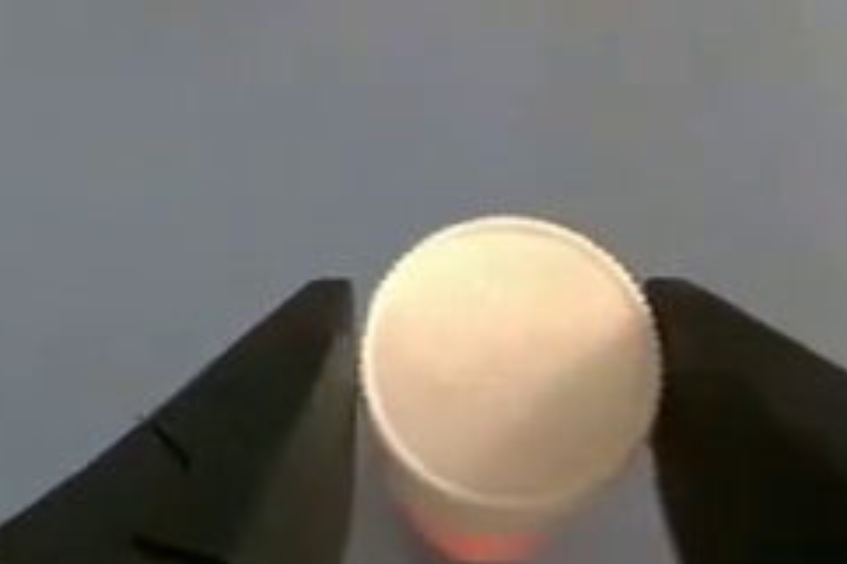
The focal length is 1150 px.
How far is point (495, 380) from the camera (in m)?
0.097
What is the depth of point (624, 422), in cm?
9.6
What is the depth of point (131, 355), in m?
0.157
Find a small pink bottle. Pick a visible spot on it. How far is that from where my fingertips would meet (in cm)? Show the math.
Where the fingertips would meet: pixel (528, 348), depth ≈ 10.9 cm
Small pink bottle: pixel (502, 383), depth ≈ 9.7 cm
Forward = object depth - fingertip depth = 9.7 - 10.9 = -1.2 cm
Right of the fingertips ≈ -0.3 cm
Down from the fingertips ≈ 0.1 cm
Total distance = sqrt(forward^2 + right^2 + down^2) = sqrt((-1.2)^2 + (-0.3)^2 + 0.1^2) = 1.2 cm
